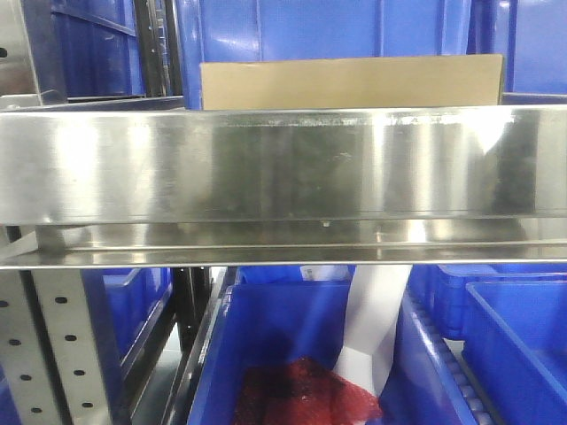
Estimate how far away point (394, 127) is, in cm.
25.9
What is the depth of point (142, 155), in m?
0.264
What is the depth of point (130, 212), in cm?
27.3
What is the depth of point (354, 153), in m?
0.263
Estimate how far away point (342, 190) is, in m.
0.270
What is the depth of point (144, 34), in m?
1.002
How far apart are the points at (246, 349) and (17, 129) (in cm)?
74.2
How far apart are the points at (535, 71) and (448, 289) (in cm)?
50.3
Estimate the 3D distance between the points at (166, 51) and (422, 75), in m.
0.816
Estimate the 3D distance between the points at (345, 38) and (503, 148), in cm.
29.0
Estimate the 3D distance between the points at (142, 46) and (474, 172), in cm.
92.9
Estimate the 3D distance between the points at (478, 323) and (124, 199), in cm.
77.7
